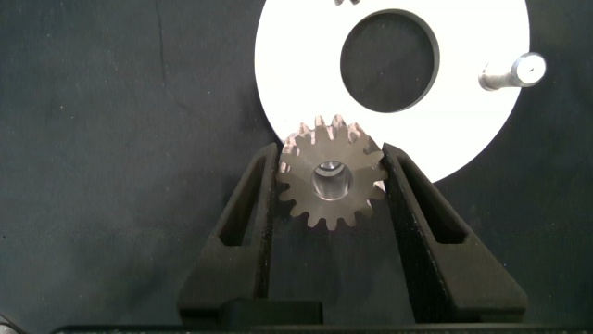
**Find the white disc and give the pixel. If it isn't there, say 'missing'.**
(x=463, y=111)

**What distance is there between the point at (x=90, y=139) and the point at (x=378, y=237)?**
About 17.9 cm.

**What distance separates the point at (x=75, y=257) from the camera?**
19.2 cm.

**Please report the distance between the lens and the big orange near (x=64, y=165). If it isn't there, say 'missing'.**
missing

